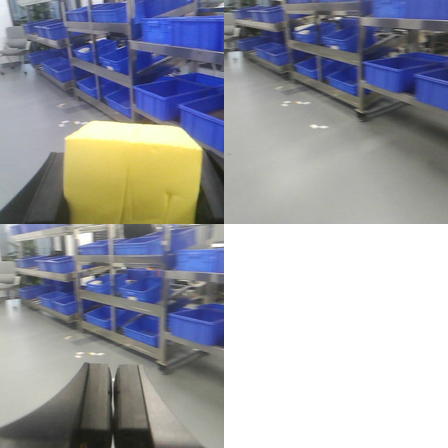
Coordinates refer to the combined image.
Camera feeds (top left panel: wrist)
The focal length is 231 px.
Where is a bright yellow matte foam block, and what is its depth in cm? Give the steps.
Position in the image: (133, 172)
Edges: (63, 172), (200, 172)
Apparent span = 200 − 63 = 137 px
Physical span ≈ 5.0 cm
Distance from the camera = focal length × physical span / apparent span = 231 × 5.0 / 137 = 8.4 cm
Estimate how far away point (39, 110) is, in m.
3.01
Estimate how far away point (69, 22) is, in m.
2.85
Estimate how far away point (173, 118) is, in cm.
161.2
